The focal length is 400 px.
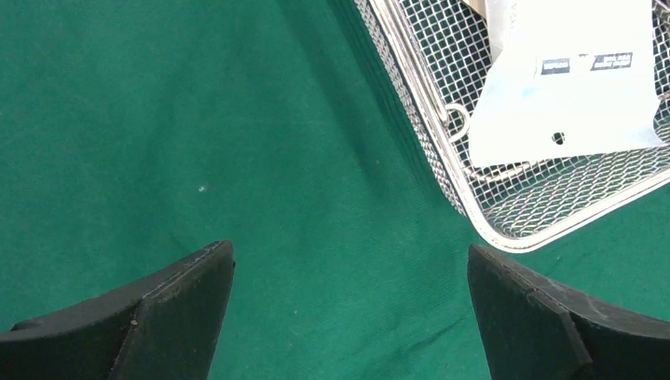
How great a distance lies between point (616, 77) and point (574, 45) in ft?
0.094

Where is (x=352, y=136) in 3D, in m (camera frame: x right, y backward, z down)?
(0.011, -0.246, -0.032)

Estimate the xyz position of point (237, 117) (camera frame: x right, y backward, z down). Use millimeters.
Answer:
(-57, -242, -43)

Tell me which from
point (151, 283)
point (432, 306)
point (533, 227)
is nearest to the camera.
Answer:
point (151, 283)

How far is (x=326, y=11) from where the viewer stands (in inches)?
9.30

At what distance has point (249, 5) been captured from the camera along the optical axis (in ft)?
0.769

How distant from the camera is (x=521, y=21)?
19.7 cm

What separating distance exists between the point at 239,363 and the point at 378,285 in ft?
0.342

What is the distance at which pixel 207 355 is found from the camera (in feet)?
0.410

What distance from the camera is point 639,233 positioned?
0.846 feet

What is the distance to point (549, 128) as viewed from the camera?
0.215m

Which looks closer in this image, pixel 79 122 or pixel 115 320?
pixel 115 320

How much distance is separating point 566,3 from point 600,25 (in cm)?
2.0

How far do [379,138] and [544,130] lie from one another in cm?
9.3

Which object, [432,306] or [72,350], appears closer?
[72,350]

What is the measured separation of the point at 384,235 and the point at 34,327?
7.85 inches

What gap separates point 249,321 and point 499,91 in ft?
0.670

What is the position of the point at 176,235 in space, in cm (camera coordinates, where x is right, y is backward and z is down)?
(-9.6, -25.0, 2.8)

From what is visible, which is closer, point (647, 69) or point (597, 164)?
point (647, 69)

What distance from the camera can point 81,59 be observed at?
0.235 metres

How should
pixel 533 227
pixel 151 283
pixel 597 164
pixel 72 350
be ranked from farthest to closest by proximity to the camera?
pixel 597 164
pixel 533 227
pixel 151 283
pixel 72 350

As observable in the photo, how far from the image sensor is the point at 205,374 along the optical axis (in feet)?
0.410

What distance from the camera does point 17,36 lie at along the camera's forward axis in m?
0.233
